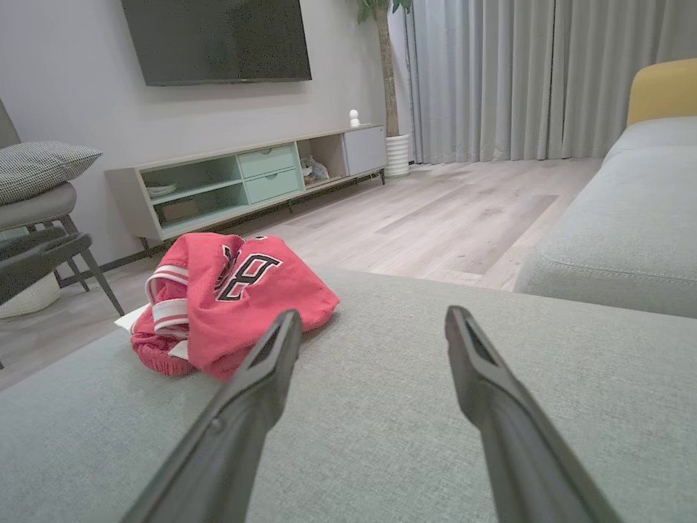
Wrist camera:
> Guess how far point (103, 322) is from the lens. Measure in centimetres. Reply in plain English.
The camera sees point (103, 322) at a depth of 137.3 cm.
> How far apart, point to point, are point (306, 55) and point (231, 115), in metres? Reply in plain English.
The distance separating point (306, 55) and point (231, 115) is roughly 0.748 m.
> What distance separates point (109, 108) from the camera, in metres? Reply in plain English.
The distance between the lens and point (109, 108) is 1.866 m.
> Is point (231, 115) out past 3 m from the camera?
No.
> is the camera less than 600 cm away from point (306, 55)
Yes.
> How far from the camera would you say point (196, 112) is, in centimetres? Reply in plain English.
The camera sees point (196, 112) at a depth of 219.8 cm.
